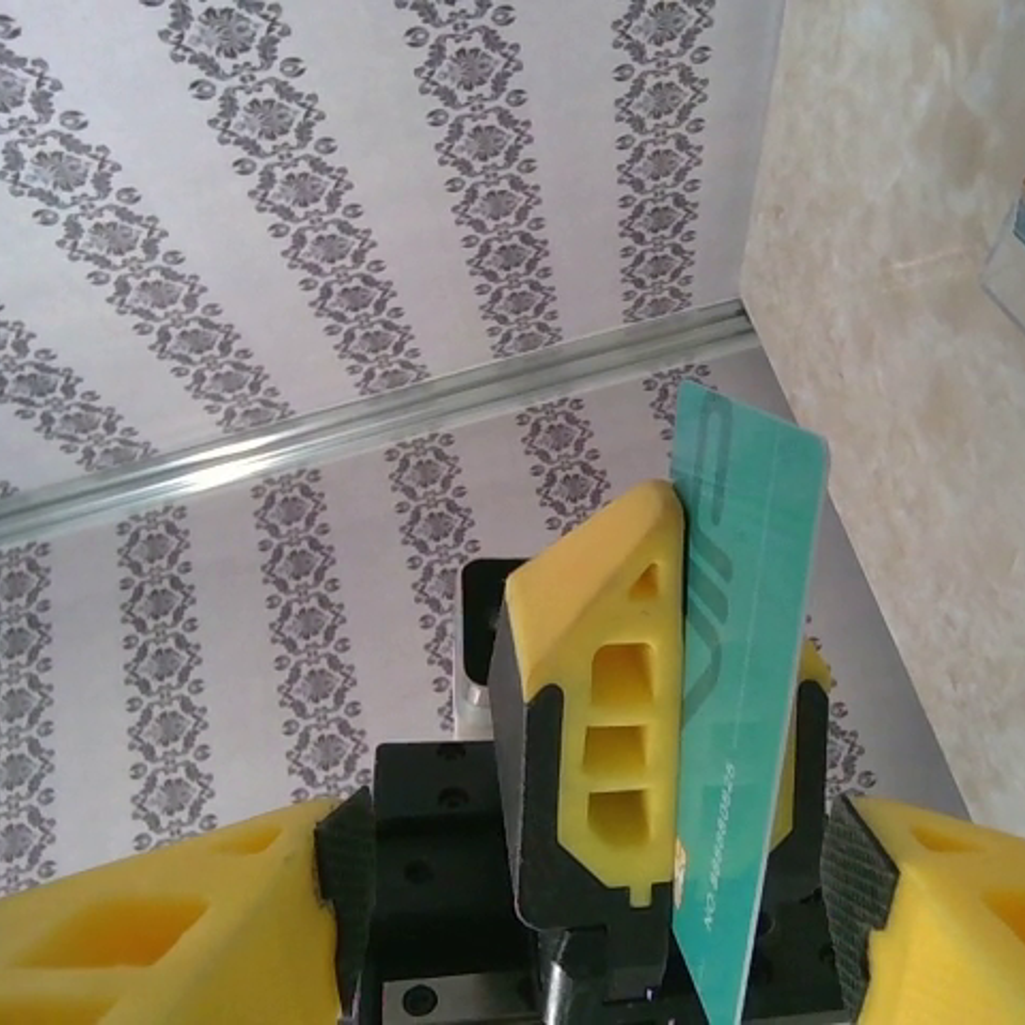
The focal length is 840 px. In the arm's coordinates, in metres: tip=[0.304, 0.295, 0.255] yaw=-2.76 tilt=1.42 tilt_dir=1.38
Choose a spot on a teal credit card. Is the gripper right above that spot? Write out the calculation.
Teal credit card: at (746, 641)
Spot straight below the gripper: right of the picture
Offset right in the picture ~ -0.015 m
Offset up in the picture ~ -0.014 m
Picture right, in the arm's axes = (cos(yaw), sin(yaw)) = (cos(-2.76), sin(-2.76)) = (-0.928, -0.372)
Picture up, in the arm's axes = (-sin(yaw), cos(yaw)) = (0.372, -0.928)
Move = offset right * picture right + offset up * picture up = -0.015 * (-0.928, -0.372) + (-0.014) * (0.372, -0.928) = (0.009, 0.019) m
Goal = tip + move = (0.304, 0.295) + (0.009, 0.019) = (0.313, 0.314) m
Length of the move = sqrt(0.009**2 + 0.019**2) = 0.021 m
Lined up (within 0.02 m)? 0.021 >= 0.02, so no
